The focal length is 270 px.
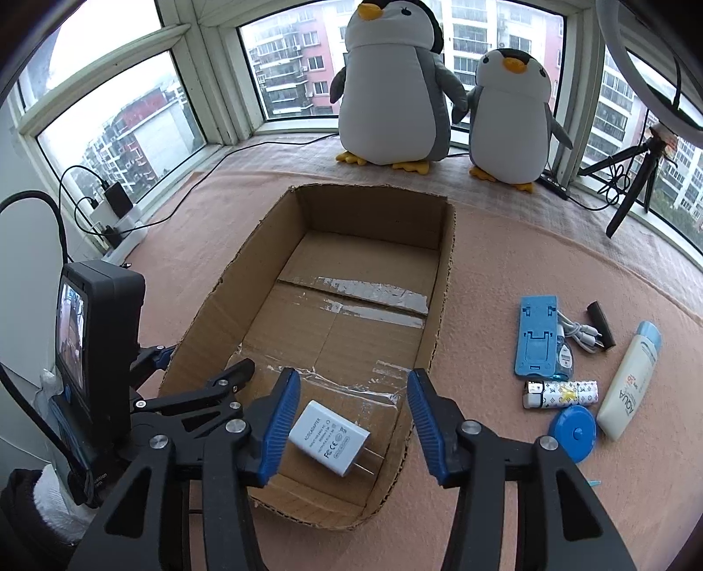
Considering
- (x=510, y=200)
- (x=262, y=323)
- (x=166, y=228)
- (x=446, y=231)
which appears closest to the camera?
(x=446, y=231)

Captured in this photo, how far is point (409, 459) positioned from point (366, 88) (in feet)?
1.409

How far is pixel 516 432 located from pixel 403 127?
38.3 cm

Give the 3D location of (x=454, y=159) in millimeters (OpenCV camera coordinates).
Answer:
(169, -243, 383)

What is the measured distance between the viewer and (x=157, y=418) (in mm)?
111

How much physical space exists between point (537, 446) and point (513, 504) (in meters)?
0.145

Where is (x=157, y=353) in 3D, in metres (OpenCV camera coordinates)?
(-0.163, 0.041, 0.181)

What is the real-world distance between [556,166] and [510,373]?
37.9cm

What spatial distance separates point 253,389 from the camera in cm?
20.9

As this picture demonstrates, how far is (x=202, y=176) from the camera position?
0.469 m

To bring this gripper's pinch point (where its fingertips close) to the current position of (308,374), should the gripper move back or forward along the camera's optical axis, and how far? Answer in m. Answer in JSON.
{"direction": "forward", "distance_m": 0.084}

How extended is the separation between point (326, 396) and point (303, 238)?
179 millimetres

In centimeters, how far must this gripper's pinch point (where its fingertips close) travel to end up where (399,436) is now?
5.9

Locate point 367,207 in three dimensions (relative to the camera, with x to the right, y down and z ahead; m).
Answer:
(0.014, -0.097, 0.258)

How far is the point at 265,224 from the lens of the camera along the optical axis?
0.786 feet

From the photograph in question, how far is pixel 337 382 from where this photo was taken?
20.5cm

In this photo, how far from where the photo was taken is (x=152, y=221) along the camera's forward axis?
0.411 m

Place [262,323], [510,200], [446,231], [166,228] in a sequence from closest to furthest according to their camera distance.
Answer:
1. [446,231]
2. [262,323]
3. [510,200]
4. [166,228]

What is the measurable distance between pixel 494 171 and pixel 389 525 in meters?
0.432

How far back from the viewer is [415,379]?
110mm

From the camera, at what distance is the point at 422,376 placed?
111 millimetres

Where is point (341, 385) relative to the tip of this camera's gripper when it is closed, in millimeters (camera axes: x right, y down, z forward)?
(-10, 26, 75)

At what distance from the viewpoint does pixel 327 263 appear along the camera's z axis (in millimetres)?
273

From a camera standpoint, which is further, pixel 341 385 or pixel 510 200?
pixel 510 200

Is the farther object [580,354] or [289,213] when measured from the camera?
[289,213]

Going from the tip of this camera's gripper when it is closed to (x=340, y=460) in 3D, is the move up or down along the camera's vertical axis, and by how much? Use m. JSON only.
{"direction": "down", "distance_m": 0.061}

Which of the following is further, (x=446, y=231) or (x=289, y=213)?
(x=289, y=213)
